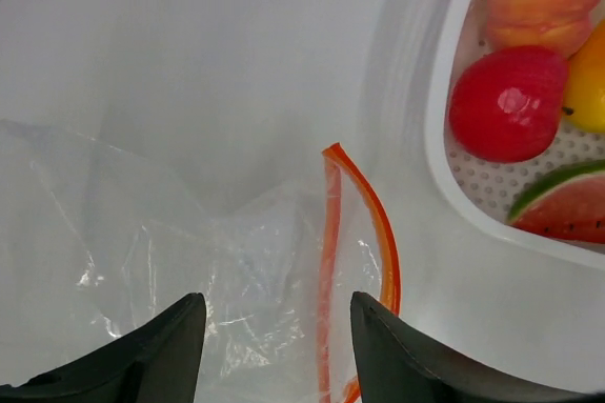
**Approach-axis distance from fingertips to the yellow lemon, please. Report lengths in mm. Roughly is fine. Return JSON.**
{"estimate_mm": 197}

**Work out how far the watermelon slice is from the camera's viewpoint. Report lengths in mm. Roughly is fine. Return JSON.**
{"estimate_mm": 308}

**L/R offset to the watermelon slice from the tips (mm)? Roughly is fine. Return JSON. Use signs: + is right.**
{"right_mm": 216}

**Lateral offset direction of the yellow lemon relative to the TCP: left or right? Return JSON.**
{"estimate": "right"}

